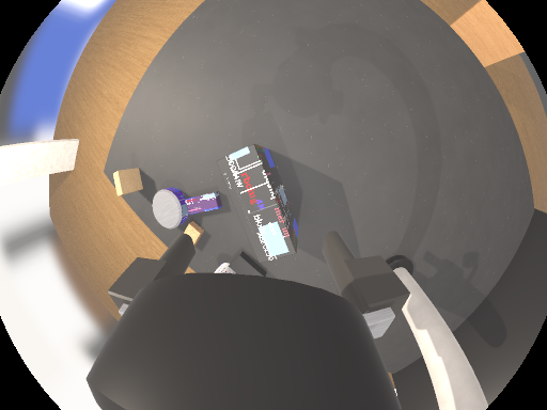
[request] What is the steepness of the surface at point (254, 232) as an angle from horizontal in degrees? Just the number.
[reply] 0
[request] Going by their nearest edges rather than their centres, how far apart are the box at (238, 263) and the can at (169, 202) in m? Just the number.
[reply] 0.132
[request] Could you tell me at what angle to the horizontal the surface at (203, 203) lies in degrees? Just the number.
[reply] 0
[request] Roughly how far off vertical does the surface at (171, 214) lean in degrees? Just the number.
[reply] 90
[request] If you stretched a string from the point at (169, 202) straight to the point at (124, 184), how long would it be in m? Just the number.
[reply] 0.131
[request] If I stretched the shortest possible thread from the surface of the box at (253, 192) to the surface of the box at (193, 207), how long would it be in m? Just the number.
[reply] 0.068
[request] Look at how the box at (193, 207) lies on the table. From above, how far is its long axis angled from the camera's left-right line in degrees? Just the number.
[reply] 13
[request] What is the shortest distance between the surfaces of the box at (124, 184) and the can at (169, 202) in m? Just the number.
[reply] 0.067
